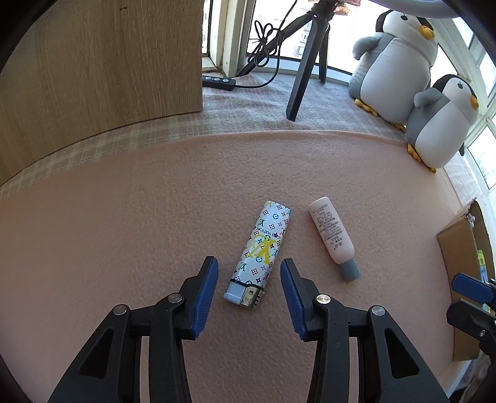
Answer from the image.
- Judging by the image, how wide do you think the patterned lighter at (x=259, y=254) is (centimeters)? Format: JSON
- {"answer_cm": 2.3}
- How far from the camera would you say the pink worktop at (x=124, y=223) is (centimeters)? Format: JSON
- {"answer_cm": 13.4}
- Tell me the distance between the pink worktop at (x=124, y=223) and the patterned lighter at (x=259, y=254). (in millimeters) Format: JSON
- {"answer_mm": 112}
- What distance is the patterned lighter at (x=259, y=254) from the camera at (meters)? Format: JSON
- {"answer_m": 0.129}
